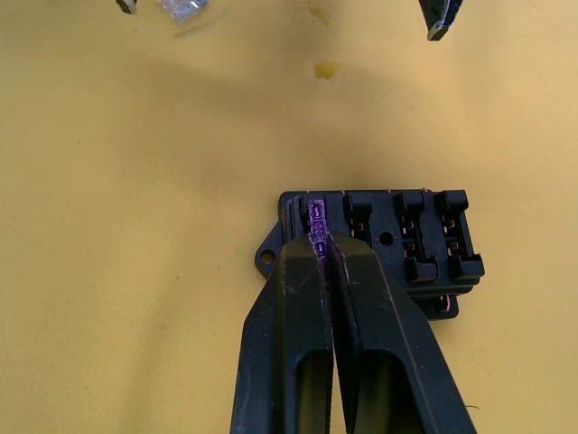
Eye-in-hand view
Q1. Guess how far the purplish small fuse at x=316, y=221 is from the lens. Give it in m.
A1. 0.111

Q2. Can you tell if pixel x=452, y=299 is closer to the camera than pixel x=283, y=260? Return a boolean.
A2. False

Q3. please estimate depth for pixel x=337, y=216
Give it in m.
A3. 0.127

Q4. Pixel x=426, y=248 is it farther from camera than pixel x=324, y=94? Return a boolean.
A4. False

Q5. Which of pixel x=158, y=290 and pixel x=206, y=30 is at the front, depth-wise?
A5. pixel x=158, y=290

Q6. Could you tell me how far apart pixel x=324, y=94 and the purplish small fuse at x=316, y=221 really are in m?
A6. 0.077

